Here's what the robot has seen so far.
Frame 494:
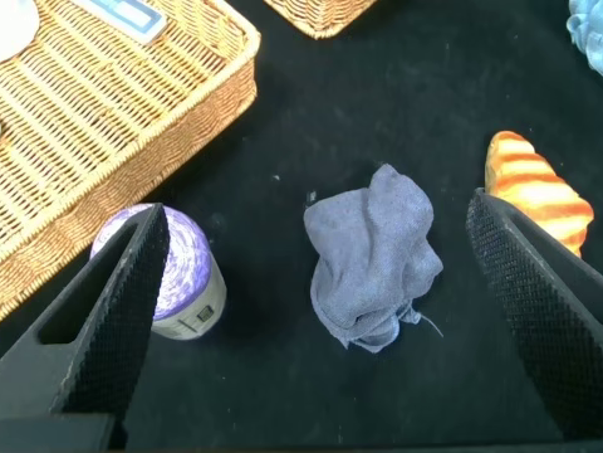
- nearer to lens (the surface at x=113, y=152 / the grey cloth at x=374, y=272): grey cloth at x=374, y=272
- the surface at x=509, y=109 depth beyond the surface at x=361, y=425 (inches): 4.7
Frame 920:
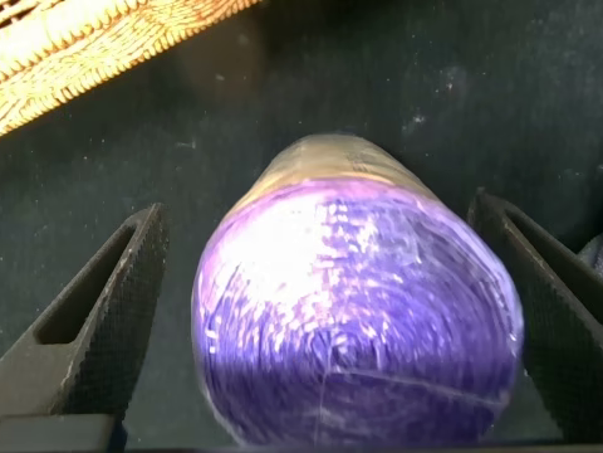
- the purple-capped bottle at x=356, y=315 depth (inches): 2.5
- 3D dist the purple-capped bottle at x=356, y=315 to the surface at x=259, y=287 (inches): 0.6
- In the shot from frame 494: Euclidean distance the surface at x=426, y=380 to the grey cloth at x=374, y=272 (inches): 4.0
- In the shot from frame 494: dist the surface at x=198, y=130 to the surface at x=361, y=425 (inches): 10.1
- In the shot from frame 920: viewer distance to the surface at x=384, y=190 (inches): 2.6
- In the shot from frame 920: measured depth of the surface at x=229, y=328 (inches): 2.7
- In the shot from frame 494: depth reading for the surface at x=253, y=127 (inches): 14.4
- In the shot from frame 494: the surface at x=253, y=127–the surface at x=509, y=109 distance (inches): 10.1
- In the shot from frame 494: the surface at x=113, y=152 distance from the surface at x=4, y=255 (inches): 4.9
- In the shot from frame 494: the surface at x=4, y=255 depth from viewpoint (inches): 9.6
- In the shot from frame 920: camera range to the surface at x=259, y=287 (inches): 2.6
